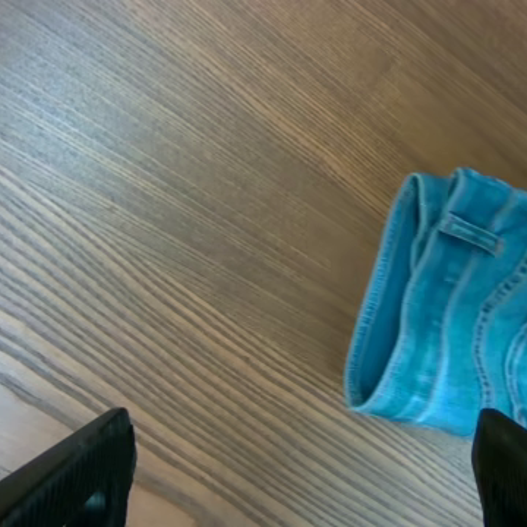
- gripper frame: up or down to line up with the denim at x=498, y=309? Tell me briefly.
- Move the gripper down.
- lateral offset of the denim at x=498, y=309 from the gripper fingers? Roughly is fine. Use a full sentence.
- Taken left-right from the claw, the denim at x=498, y=309 is located 122 millimeters to the right.
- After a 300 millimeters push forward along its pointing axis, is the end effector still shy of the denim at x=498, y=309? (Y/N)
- N.
